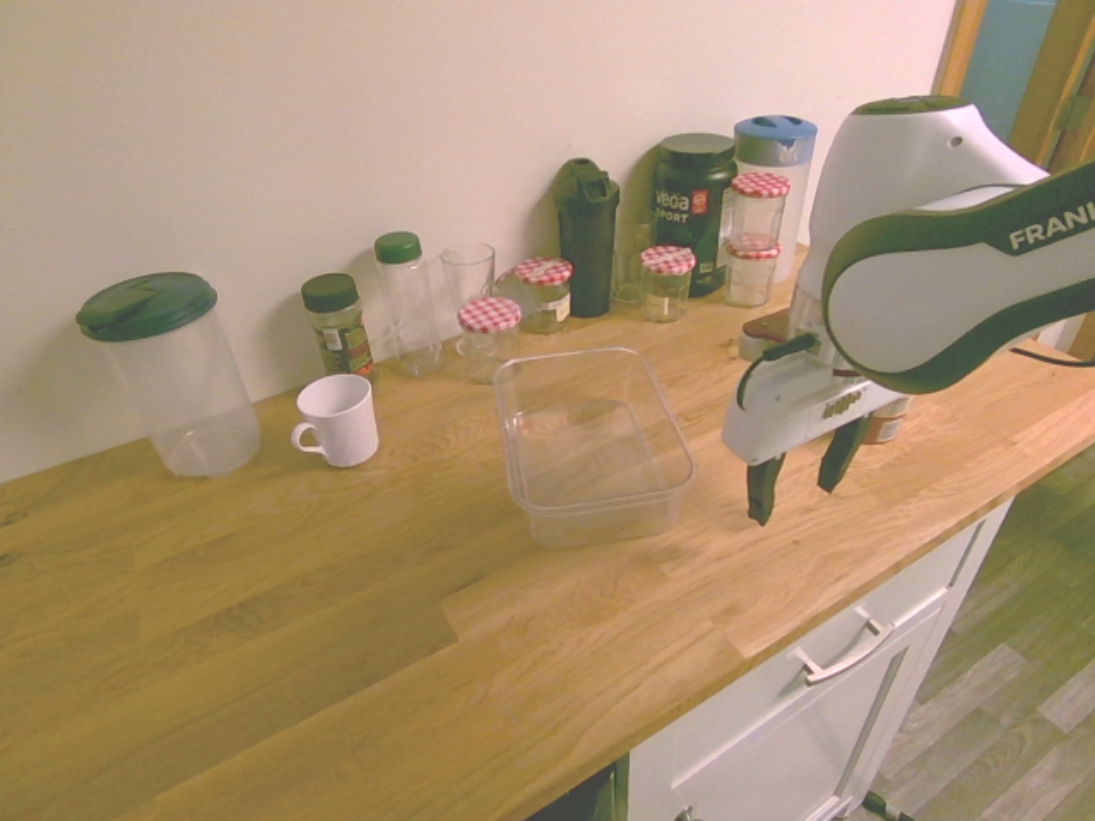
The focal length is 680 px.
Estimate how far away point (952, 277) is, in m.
0.33
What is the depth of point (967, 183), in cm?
40.8
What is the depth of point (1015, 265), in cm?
31.3
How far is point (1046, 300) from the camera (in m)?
0.31
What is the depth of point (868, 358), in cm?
37.7
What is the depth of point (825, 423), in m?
0.55
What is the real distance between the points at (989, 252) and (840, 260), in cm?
7.9
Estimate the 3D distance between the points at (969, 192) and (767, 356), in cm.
15.6
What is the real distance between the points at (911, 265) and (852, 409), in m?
0.24
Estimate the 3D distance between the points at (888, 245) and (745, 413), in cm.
18.5
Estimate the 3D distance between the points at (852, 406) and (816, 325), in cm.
10.4
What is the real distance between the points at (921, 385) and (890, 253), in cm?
7.5
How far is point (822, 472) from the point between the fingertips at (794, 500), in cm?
4.2
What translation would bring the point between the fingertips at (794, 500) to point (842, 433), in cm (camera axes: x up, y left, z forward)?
6.4, -3.5, -2.2
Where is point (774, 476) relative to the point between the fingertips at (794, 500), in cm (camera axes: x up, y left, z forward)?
2.9, 4.2, -6.7
